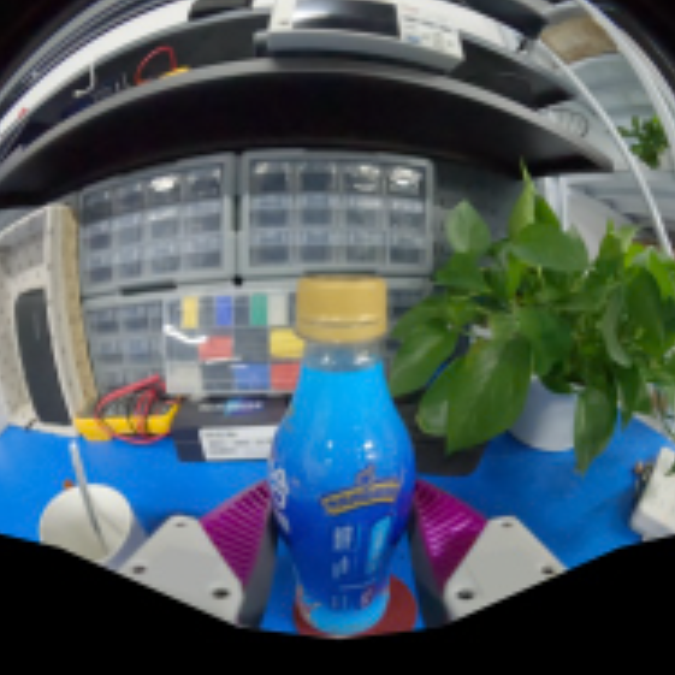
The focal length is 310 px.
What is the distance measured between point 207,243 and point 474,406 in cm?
37.9

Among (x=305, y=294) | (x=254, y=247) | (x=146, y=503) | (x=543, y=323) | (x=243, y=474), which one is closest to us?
(x=305, y=294)

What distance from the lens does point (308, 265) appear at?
0.427 metres

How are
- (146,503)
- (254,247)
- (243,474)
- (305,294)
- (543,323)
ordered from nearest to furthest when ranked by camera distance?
(305,294)
(543,323)
(146,503)
(243,474)
(254,247)

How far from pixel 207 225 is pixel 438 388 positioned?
356mm

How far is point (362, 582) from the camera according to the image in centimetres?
10.6

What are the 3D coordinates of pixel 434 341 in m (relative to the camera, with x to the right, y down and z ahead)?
(0.097, 0.003, 0.304)

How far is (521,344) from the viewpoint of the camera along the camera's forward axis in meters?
0.210

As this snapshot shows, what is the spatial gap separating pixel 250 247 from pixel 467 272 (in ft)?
0.922

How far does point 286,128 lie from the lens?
1.381ft

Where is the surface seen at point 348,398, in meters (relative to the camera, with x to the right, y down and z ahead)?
(0.003, 0.019, 0.097)

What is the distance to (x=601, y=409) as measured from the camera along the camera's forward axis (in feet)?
0.570

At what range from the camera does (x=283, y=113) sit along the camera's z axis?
14.06 inches

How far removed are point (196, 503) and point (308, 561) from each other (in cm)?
22.1

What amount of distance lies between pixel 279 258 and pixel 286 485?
363 millimetres

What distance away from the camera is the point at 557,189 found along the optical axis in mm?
562

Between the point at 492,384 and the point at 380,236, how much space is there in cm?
28.3

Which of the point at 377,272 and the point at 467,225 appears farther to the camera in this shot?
the point at 377,272

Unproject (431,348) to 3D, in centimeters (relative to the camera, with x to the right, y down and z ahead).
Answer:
(9.2, 1.0, 30.2)

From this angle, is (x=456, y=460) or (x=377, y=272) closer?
(x=456, y=460)

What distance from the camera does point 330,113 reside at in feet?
1.194

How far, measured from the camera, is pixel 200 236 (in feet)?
1.286

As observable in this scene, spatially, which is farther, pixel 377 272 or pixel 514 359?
pixel 377 272
